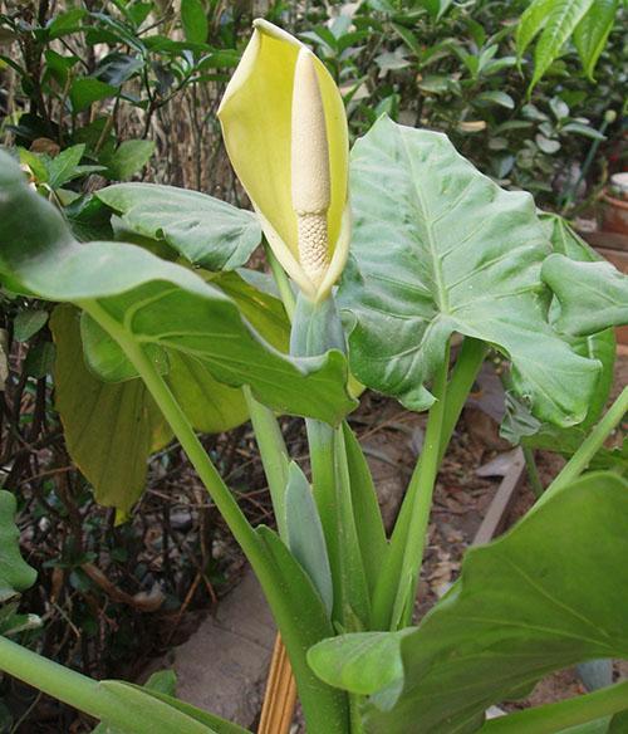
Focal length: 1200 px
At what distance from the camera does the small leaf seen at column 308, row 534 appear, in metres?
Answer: ~0.813 m
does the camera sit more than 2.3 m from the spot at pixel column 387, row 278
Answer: no
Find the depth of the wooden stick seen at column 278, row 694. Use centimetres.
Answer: ~95.2 cm
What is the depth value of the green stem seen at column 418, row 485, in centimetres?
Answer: ~89.9 cm
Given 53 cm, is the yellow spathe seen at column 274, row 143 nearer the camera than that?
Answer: no
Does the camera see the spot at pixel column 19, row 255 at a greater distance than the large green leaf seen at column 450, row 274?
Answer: no
